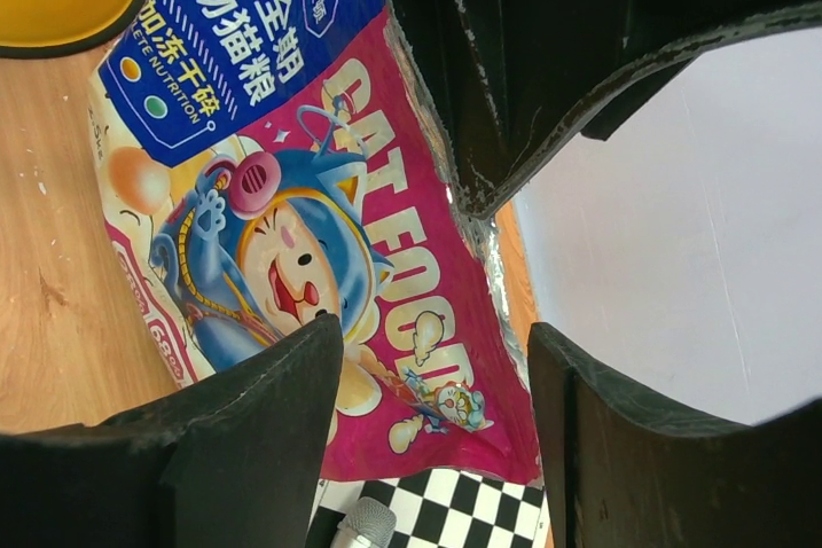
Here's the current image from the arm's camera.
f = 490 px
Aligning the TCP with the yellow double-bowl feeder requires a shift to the left.
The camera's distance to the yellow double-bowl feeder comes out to 33.4 centimetres.
